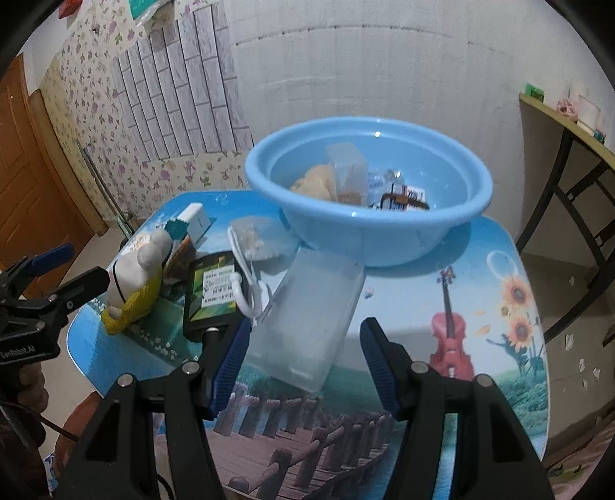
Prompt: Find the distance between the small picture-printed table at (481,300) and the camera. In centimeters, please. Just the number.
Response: 18.2

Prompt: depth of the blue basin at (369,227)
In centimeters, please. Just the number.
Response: 13.6

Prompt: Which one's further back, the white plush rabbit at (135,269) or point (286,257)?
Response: point (286,257)

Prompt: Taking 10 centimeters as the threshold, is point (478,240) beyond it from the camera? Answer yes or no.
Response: Yes

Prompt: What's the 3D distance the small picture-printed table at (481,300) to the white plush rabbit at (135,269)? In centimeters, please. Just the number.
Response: 33.3

